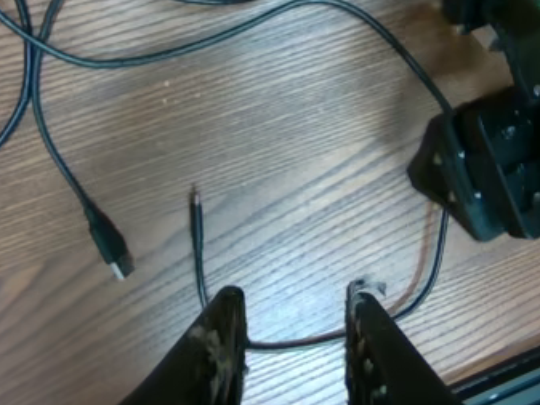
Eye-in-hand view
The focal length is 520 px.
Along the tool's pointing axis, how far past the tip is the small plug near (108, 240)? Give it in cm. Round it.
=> 19 cm
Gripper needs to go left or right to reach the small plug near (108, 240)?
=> left
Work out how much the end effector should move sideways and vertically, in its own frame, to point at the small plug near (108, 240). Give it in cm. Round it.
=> left by 12 cm, then down by 13 cm
